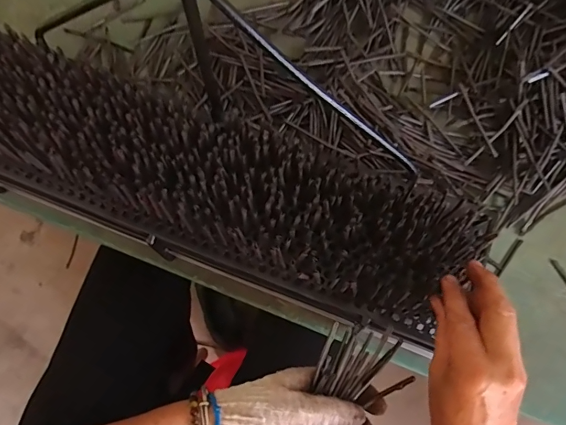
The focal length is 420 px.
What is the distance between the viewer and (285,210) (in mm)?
386

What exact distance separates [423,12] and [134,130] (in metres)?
0.415

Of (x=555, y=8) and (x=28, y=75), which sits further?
(x=555, y=8)

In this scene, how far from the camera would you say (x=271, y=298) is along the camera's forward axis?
450 mm

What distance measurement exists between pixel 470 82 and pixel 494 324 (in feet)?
1.140

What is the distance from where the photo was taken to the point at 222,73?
1.824ft

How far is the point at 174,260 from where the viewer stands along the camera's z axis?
1.533 feet

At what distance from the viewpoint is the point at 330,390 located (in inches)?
13.03

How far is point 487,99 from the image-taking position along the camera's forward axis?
0.523 meters

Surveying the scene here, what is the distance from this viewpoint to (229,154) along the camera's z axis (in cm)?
38.7

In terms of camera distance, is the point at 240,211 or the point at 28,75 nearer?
the point at 240,211

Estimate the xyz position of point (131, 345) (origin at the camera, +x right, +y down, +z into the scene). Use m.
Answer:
(-0.208, 0.183, 0.557)

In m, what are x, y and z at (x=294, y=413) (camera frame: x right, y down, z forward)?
(0.009, 0.150, 0.297)

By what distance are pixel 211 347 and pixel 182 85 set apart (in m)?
0.661

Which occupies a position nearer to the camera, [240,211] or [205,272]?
[240,211]

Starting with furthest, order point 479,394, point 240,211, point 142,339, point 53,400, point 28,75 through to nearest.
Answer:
point 142,339
point 53,400
point 28,75
point 240,211
point 479,394

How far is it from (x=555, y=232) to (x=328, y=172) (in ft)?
0.961

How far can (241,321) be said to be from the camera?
3.266ft

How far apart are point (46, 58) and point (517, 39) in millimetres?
531

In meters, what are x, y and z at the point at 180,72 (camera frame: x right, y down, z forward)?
(-0.130, -0.173, 0.558)

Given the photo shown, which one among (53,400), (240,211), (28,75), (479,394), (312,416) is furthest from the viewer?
(53,400)

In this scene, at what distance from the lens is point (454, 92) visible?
1.727 ft

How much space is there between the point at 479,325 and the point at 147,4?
0.573 m
